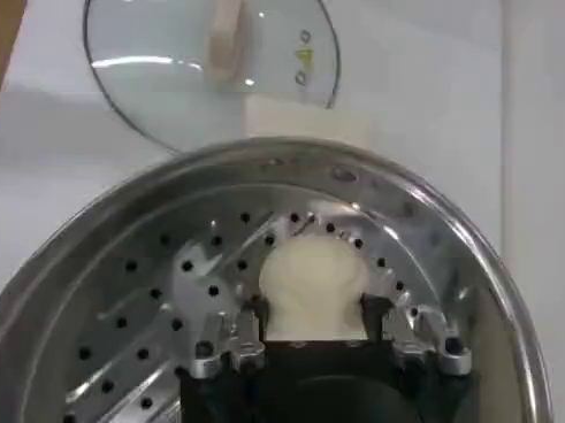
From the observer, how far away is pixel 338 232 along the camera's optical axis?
26.7 centimetres

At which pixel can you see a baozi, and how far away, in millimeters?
(311, 285), 204 millimeters

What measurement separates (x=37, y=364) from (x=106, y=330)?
0.120ft

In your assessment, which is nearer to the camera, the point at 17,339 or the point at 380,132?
the point at 17,339

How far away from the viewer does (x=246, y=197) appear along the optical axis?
0.26 m

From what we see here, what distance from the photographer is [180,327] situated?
9.24 inches

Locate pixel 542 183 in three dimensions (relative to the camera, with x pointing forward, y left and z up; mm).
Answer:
(451, -325, 35)

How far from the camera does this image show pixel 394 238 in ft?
0.88

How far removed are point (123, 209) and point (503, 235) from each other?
1.571 ft

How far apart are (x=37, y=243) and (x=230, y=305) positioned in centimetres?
23.5

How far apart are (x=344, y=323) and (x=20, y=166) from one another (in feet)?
1.15

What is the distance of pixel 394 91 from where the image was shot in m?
0.48

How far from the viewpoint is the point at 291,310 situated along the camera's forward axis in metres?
0.20

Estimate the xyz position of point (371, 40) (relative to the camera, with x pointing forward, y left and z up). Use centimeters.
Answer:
(48.7, -11.6, 22.3)

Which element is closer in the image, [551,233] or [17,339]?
[17,339]

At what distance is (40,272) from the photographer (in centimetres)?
15.7

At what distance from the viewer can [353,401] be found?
103 millimetres

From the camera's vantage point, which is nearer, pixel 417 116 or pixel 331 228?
pixel 331 228
